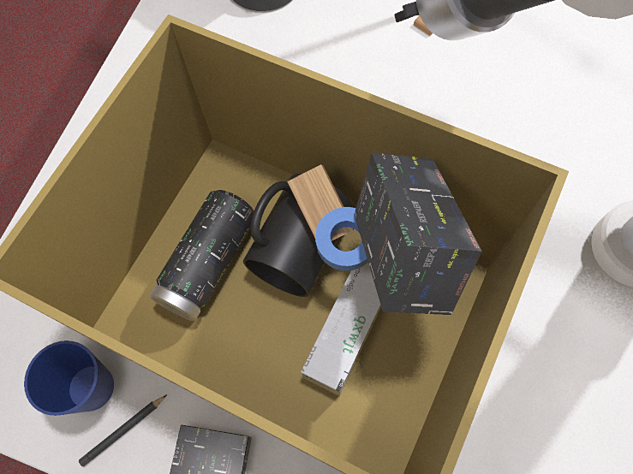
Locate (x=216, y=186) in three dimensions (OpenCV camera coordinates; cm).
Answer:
(-12.8, -6.4, 74.4)

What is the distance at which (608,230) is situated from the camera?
0.68 meters

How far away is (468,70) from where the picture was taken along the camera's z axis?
2.640 feet

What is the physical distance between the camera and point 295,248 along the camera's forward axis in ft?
2.05

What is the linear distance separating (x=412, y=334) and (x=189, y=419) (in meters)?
0.27

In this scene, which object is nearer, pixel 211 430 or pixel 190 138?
pixel 211 430

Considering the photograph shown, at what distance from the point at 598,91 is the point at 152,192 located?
0.59 m

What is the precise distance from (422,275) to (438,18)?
233mm

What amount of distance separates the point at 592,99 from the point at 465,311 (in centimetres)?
34.6

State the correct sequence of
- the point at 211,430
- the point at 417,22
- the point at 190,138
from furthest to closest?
the point at 417,22, the point at 190,138, the point at 211,430

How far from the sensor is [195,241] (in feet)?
2.13

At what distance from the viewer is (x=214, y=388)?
65.1 cm

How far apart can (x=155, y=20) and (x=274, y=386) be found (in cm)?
55.1

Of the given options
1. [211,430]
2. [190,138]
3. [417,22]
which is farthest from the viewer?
[417,22]

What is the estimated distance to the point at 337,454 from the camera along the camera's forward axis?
62.3cm

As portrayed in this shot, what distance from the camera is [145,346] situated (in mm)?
670

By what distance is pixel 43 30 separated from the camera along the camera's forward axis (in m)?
1.88

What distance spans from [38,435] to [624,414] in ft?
2.10

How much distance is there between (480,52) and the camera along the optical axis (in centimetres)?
81.5

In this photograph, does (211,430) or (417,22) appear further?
(417,22)

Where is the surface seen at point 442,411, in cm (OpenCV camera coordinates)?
(11.6, 16.1, 54.0)

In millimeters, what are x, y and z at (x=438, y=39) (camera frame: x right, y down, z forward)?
(171, -276, 825)
